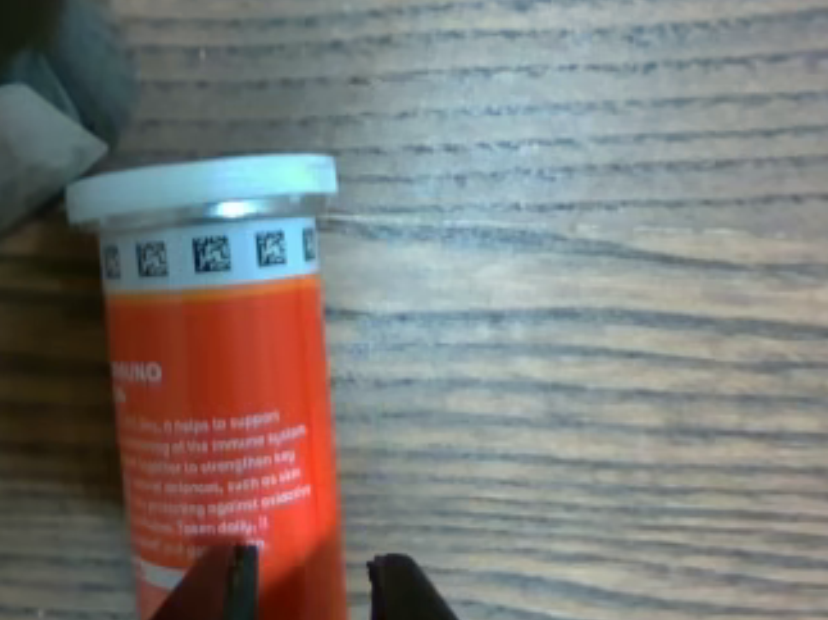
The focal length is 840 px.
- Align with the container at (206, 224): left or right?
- Left
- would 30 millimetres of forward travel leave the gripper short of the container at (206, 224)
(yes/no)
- No
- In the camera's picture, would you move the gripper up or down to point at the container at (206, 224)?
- Up
